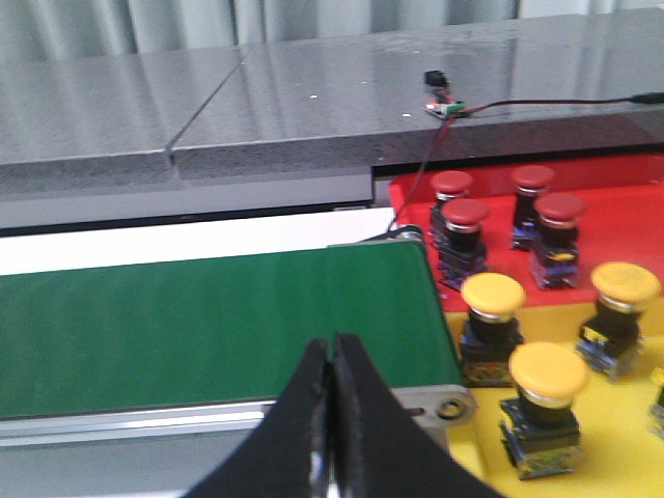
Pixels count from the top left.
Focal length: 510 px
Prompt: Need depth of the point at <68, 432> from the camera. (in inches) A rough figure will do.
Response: 11 in

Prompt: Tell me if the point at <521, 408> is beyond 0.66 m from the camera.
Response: no

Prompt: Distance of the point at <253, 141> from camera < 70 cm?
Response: yes

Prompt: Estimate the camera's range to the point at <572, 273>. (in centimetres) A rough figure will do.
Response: 43 cm

